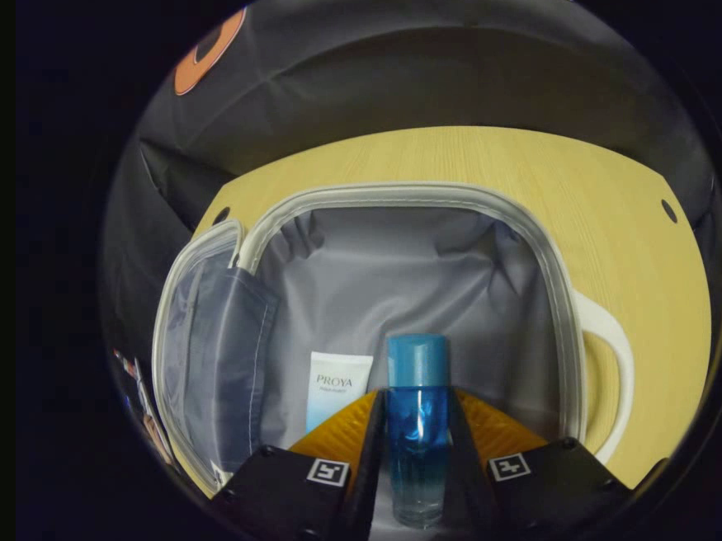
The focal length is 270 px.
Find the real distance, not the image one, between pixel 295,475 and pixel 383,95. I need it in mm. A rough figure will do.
Approx. 506 mm.
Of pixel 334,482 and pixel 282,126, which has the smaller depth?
Pixel 334,482.
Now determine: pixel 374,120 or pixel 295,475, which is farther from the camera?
Pixel 374,120.
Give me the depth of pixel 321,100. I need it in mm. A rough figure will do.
Approx. 357 mm.
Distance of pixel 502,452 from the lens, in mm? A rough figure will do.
Approx. 65 mm.
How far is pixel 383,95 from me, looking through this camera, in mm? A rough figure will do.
Approx. 362 mm.
